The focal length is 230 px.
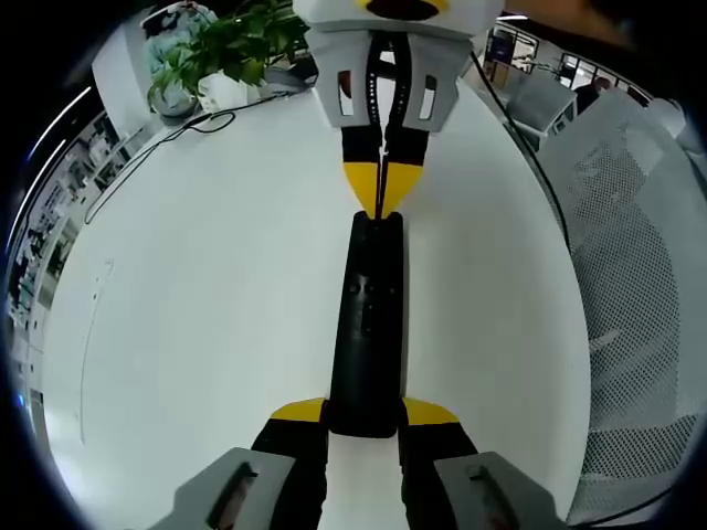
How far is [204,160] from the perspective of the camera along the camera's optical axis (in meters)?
0.265

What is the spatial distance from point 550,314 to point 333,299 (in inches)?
6.63

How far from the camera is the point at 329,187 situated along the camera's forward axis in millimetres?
205

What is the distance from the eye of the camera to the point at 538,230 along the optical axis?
177 mm

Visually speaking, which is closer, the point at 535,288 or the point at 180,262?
the point at 535,288

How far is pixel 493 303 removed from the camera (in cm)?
14.8

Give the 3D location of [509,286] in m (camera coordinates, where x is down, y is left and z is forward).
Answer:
(0.003, -0.109, 0.153)

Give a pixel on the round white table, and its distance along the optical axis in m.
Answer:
(210,298), 0.157 m

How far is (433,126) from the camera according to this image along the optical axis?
0.340 ft

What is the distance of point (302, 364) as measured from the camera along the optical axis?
135 mm

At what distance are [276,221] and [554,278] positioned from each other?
0.248m

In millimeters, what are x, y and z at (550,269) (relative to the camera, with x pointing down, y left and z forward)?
(-11, -163, 157)

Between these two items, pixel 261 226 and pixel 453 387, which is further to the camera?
pixel 261 226

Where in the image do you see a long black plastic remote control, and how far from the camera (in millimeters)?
[368, 331], 127 millimeters

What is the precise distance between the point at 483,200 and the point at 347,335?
17.6 centimetres

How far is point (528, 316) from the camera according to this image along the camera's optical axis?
0.141 metres

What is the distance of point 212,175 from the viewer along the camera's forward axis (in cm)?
23.9

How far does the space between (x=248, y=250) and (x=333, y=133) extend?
0.645ft

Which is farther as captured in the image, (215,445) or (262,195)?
(262,195)
